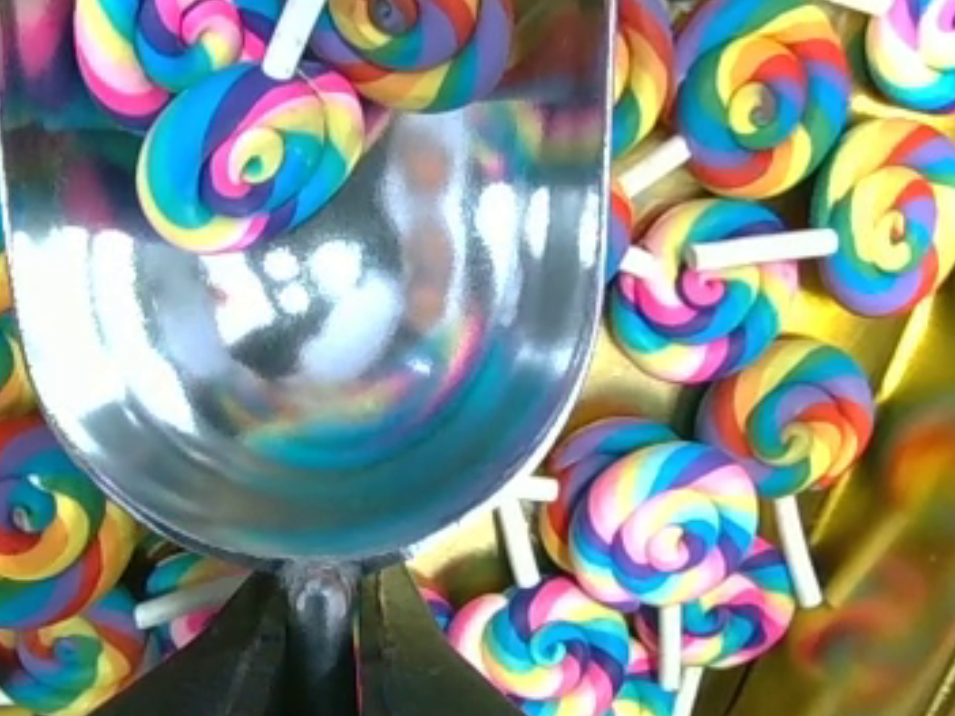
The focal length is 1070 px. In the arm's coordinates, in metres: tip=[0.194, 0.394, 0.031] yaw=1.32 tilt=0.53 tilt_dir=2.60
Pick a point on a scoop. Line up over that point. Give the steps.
Scoop: pixel (311, 398)
Spot straight below the gripper: (330, 560)
Gap right in the picture ≈ -0.004 m
Gap up in the picture ≈ 0.030 m
Picture right, in the arm's axes = (cos(yaw), sin(yaw)) = (cos(1.32), sin(1.32)) = (0.248, 0.969)
Picture up, in the arm's axes = (-sin(yaw), cos(yaw)) = (-0.969, 0.248)
Move = gap right × picture right + gap up × picture up = -0.004 × (0.248, 0.969) + 0.030 × (-0.969, 0.248) = (-0.030, 0.004) m
New position = tip + move = (0.194, 0.394) + (-0.030, 0.004) = (0.164, 0.398) m
Length of the move = √((-0.030)² + 0.004²) = 0.030 m
Lined up before the move (within 0.02 m)? 0.030 ≥ 0.02, so no
